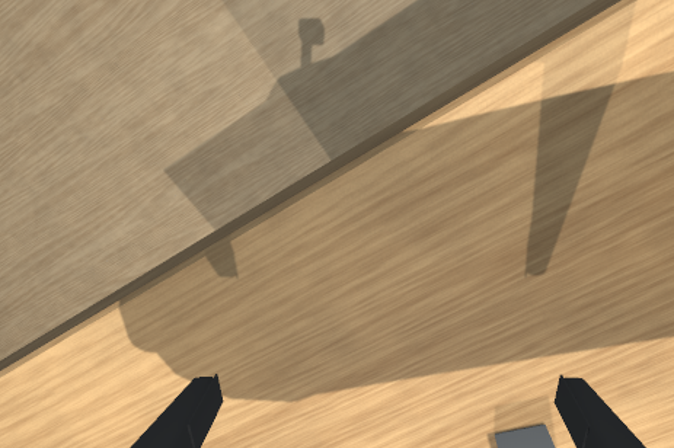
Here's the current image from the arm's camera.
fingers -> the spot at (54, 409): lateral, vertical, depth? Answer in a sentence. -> Go 149 mm left, 47 mm down and 31 mm forward.
